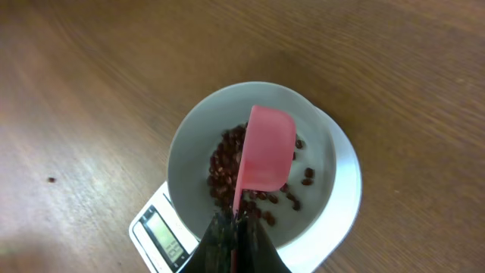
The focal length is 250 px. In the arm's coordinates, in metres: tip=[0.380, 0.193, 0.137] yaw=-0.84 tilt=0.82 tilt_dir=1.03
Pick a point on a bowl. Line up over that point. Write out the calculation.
Bowl: pixel (221, 112)
Where the gripper would land: (278, 226)
Error right in the picture ≈ -0.042 m
Error up in the picture ≈ 0.090 m
Picture right, in the arm's axes = (cos(yaw), sin(yaw)) = (cos(-0.84), sin(-0.84)) = (0.667, -0.745)
Picture up, in the arm's axes = (-sin(yaw), cos(yaw)) = (0.745, 0.667)
Move = error right × picture right + error up × picture up = -0.042 × (0.667, -0.745) + 0.090 × (0.745, 0.667) = (0.039, 0.091) m
Goal = tip + move = (0.380, 0.193) + (0.039, 0.091) = (0.419, 0.284) m
Distance to move = √(0.039² + 0.091²) = 0.099 m
Lined up before the move (within 0.02 m)? 0.099 ≥ 0.02, so no
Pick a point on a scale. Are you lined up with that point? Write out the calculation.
Scale: pixel (165, 243)
Where the gripper would land: (278, 226)
Error right in the picture ≈ -0.117 m
Error up in the picture ≈ -0.016 m
Picture right, in the arm's axes = (cos(yaw), sin(yaw)) = (cos(-0.84), sin(-0.84)) = (0.667, -0.745)
Picture up, in the arm's axes = (-sin(yaw), cos(yaw)) = (0.745, 0.667)
Move = error right × picture right + error up × picture up = -0.117 × (0.667, -0.745) + (-0.016) × (0.745, 0.667) = (-0.090, 0.076) m
Goal = tip + move = (0.380, 0.193) + (-0.090, 0.076) = (0.290, 0.269) m
Distance to move = √((-0.090)² + 0.076²) = 0.118 m
Lined up (within 0.02 m)? 0.118 ≥ 0.02, so no
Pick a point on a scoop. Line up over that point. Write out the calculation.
Scoop: pixel (267, 156)
Where the gripper would land: (278, 226)
Error right in the picture ≈ 0.009 m (measured in the arm's xy plane; from this camera angle, the point appears left of the landing spot)
Error up in the picture ≈ 0.031 m
Picture right, in the arm's axes = (cos(yaw), sin(yaw)) = (cos(-0.84), sin(-0.84)) = (0.667, -0.745)
Picture up, in the arm's axes = (-sin(yaw), cos(yaw)) = (0.745, 0.667)
Move = error right × picture right + error up × picture up = 0.009 × (0.667, -0.745) + 0.031 × (0.745, 0.667) = (0.029, 0.014) m
Goal = tip + move = (0.380, 0.193) + (0.029, 0.014) = (0.409, 0.207) m
Distance to move = √(0.029² + 0.014²) = 0.032 m
Lined up before the move (within 0.02 m)? 0.032 ≥ 0.02, so no
